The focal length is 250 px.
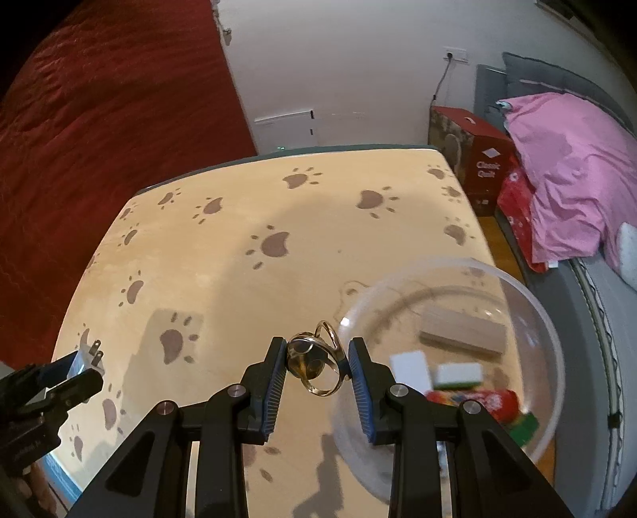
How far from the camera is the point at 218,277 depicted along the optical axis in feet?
0.953

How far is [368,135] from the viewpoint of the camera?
1.411m

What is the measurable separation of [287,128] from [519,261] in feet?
5.331

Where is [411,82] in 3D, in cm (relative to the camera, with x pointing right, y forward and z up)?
(55.6, 105.5, 121.1)

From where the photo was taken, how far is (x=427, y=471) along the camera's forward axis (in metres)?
0.043

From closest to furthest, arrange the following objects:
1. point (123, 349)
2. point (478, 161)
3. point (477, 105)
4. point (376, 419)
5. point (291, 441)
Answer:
point (376, 419) → point (291, 441) → point (123, 349) → point (478, 161) → point (477, 105)

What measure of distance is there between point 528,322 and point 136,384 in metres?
0.450

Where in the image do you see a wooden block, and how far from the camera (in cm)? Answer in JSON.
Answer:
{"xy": [462, 330], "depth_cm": 19.5}

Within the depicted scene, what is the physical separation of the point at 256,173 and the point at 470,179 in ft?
3.692

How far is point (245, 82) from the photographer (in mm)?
1131

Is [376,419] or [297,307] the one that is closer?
[376,419]

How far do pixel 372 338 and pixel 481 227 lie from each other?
51.97 inches

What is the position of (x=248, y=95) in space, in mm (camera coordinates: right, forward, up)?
(-464, 1215, 1208)

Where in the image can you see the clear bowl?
(552, 338)

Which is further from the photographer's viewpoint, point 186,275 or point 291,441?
point 186,275

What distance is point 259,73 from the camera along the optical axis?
1091mm

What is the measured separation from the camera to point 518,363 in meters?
0.175

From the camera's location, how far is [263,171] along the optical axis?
0.411m

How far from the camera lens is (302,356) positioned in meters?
0.107
